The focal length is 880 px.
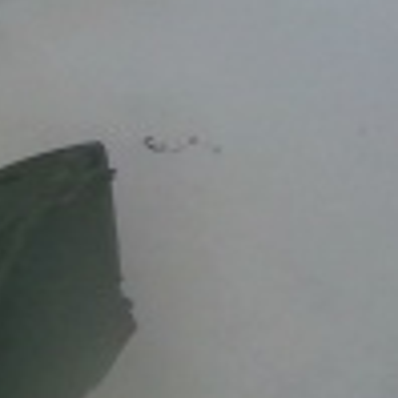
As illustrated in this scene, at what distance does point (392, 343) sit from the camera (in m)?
0.210

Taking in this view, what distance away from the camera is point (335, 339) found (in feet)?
0.711

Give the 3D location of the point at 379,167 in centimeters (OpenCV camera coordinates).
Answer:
(5.8, -1.0, 27.7)

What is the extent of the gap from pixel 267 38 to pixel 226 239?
145 millimetres

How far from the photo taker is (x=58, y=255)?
0.270ft

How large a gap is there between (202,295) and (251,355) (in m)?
0.029

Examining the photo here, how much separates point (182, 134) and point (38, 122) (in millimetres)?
59

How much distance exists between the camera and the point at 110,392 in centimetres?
21.9

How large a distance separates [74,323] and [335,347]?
0.454 feet

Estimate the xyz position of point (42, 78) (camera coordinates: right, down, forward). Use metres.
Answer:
(-0.060, -0.050, 0.380)

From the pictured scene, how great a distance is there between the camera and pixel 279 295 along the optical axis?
23.5cm

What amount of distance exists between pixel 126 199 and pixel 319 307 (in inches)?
3.38

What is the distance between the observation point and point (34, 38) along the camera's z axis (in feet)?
1.377

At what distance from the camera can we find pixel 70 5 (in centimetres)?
45.1

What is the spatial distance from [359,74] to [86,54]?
12.4 cm

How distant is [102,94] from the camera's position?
1.176 feet

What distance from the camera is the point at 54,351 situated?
8.2 cm

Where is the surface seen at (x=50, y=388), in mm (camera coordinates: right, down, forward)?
(-12, 16, 82)
